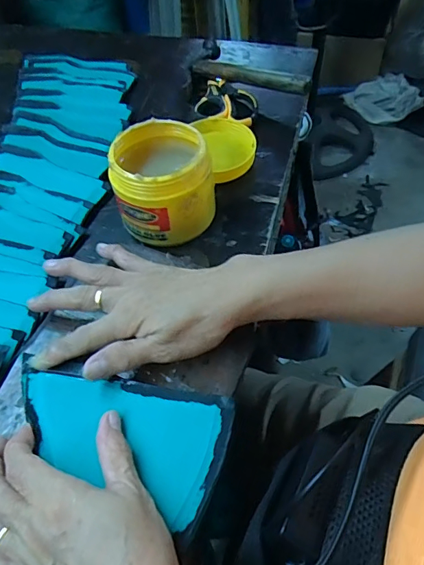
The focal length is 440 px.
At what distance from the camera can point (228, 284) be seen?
32.0 cm

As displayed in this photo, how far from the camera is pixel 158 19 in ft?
5.570

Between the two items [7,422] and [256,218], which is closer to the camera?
[7,422]

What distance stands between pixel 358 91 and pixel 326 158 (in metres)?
0.398

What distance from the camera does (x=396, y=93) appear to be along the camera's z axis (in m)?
1.686

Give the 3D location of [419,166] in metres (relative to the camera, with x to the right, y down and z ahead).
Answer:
(0.716, -0.401, 1.530)

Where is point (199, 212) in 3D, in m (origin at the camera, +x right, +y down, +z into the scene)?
(-0.011, -0.064, 0.410)

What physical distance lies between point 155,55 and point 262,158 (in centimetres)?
29.6

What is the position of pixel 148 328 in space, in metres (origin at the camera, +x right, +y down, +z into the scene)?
(-0.045, 0.033, 0.317)

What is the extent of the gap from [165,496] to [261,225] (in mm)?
268

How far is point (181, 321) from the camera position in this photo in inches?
12.23

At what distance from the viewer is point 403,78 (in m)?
1.706

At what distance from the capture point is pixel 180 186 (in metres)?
0.378

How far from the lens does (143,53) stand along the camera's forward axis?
68.4 cm

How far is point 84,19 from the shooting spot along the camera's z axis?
167.1 centimetres

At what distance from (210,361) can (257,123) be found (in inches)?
13.01

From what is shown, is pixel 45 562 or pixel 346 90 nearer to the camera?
pixel 45 562

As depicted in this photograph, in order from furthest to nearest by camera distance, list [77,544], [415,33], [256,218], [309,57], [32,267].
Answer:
[415,33], [309,57], [256,218], [32,267], [77,544]

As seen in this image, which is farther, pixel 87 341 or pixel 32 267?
pixel 32 267

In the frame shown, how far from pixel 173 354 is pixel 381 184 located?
136.8 centimetres

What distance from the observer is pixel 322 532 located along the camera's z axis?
10.33 inches

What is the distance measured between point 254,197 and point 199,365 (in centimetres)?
21.2

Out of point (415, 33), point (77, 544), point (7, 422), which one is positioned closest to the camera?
point (77, 544)
